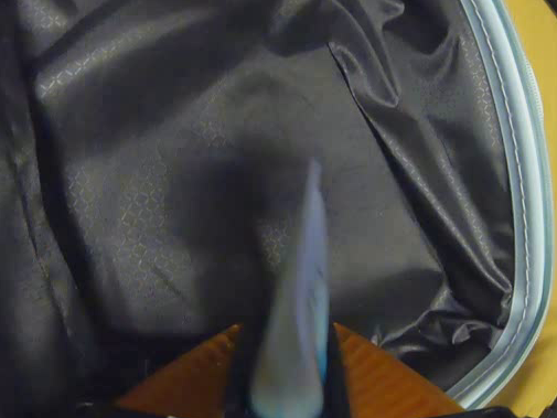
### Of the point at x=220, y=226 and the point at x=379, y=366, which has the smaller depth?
the point at x=379, y=366

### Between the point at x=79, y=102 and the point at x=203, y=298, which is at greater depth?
the point at x=203, y=298

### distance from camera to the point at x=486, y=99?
5.0 in

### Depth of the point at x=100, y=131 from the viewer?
4.4 in

